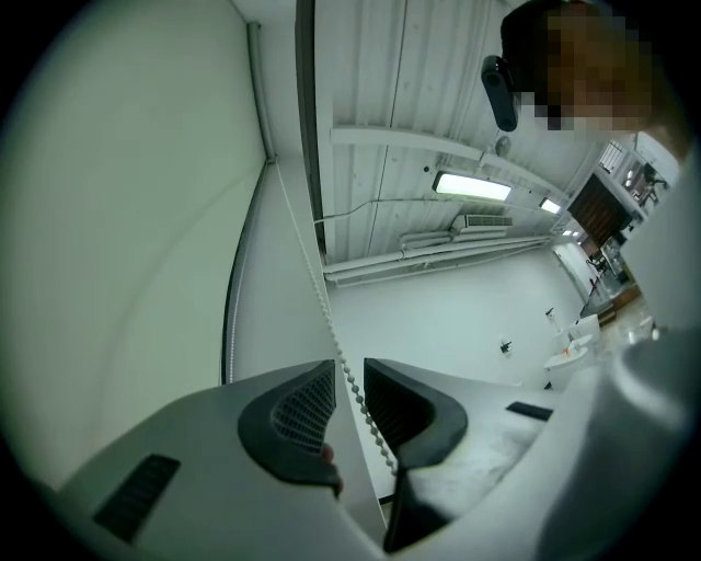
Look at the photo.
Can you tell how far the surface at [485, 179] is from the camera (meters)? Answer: The camera is 1.284 m from the surface at [485, 179].
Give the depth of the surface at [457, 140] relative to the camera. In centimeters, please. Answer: Roughly 105.8 cm from the viewpoint.
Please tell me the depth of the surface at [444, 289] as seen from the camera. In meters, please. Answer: Somewhere near 2.206 m.
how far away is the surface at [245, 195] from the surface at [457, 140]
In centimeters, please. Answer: Looks like 173.4 cm.
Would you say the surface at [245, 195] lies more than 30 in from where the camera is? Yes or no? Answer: No.
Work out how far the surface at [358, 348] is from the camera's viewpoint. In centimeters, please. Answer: The depth is 175.1 cm.
